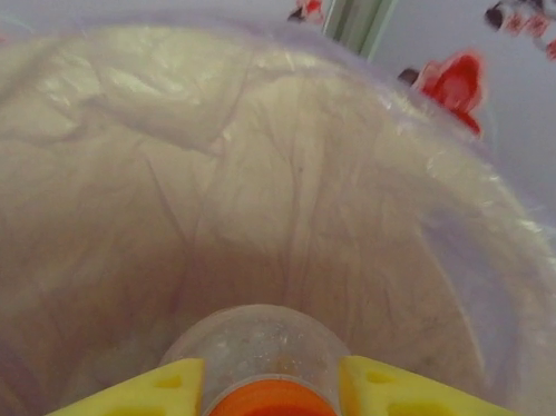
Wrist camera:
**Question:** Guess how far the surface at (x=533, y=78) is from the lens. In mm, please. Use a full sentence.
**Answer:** The surface at (x=533, y=78) has a depth from the camera of 264 millimetres.

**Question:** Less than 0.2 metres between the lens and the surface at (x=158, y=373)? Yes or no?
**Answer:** yes

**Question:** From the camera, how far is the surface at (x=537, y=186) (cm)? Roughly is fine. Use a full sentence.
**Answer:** The depth of the surface at (x=537, y=186) is 28 centimetres.

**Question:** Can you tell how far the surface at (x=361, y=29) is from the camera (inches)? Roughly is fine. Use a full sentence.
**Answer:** From the viewpoint of this photo, the surface at (x=361, y=29) is 14 inches away.

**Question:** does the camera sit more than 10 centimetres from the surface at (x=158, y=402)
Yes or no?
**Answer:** no

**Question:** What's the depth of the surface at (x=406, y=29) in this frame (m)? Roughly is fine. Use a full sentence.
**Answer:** The depth of the surface at (x=406, y=29) is 0.33 metres.

